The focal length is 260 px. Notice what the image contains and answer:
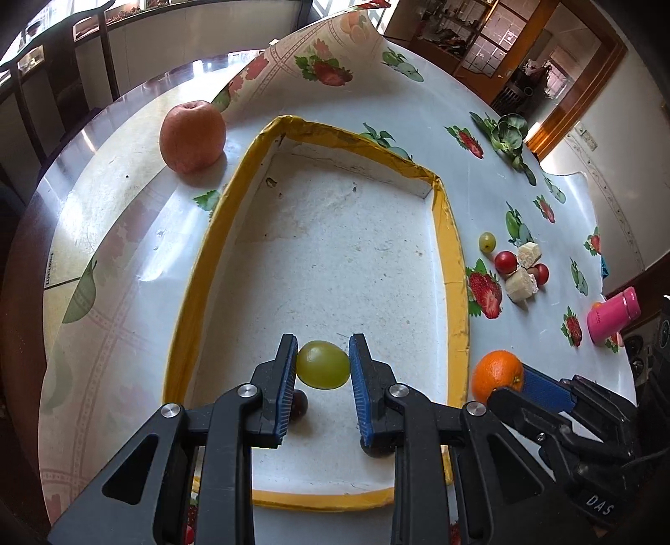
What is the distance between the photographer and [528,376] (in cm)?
11.5

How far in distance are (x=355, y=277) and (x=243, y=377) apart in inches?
4.58

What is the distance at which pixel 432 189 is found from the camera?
260mm

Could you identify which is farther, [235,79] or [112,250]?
[235,79]

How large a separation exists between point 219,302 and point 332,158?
7.21 inches

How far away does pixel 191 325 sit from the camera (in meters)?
0.131

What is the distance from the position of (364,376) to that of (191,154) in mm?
224

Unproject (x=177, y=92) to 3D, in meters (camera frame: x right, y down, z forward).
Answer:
(-0.266, -0.336, 0.328)

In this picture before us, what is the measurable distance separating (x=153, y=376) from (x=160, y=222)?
129mm

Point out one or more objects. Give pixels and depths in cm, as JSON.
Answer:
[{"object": "tabletop", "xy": [482, 185], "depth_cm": 31.9}, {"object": "tray", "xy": [454, 268], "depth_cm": 20.5}, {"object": "green grape", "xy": [323, 364], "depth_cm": 11.2}, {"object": "apple", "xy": [191, 136], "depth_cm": 18.3}]

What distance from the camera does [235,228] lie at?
0.189 meters

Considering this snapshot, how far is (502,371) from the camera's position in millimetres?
114

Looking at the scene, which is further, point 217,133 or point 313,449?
point 217,133

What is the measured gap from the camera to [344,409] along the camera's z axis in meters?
0.162

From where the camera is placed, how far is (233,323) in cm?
16.9

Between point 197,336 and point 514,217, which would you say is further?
point 514,217

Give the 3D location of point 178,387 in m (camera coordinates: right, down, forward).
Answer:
(-0.077, 0.060, 0.114)

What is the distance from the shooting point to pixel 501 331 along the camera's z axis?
0.233 meters
